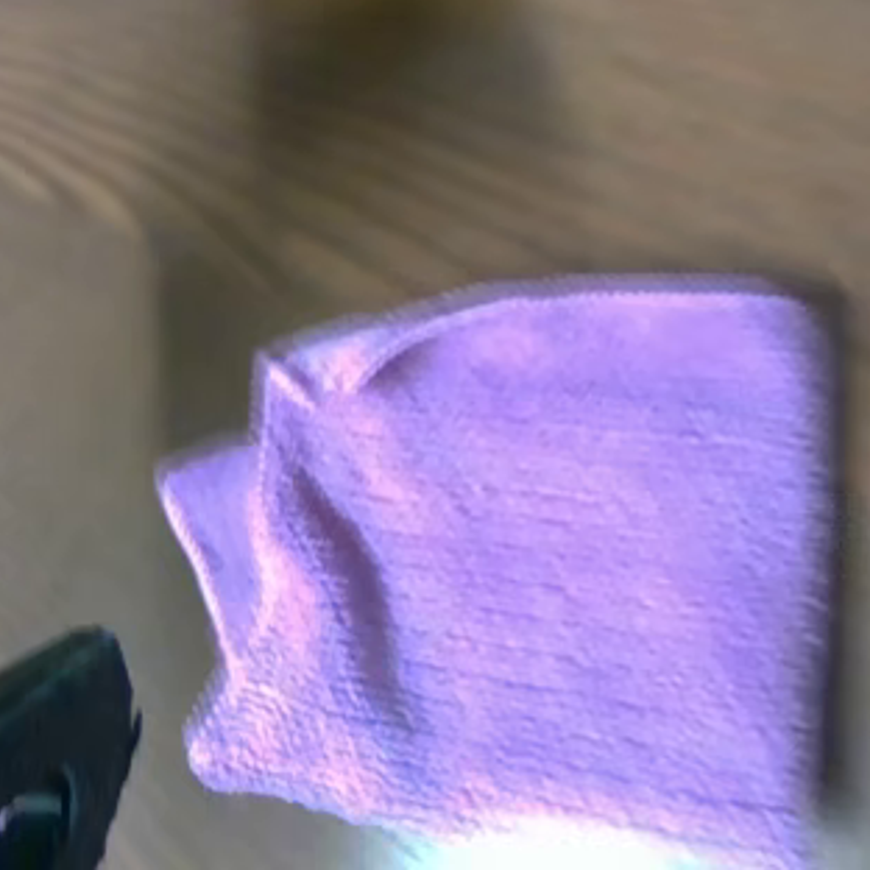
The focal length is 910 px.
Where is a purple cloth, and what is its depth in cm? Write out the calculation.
Position in the image: (508, 531)
Endpoints: (188, 553), (826, 575)
Size in pixels = √((826 − 188)² + (575 − 553)²) = 638 px
Actual size ≈ 15.7 cm
Depth = focal length × actual size / size in pixels = 910 × 15.7 / 638 = 22.4 cm
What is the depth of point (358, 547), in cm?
21.6
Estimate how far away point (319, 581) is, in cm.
21.2
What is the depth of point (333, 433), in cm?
21.9
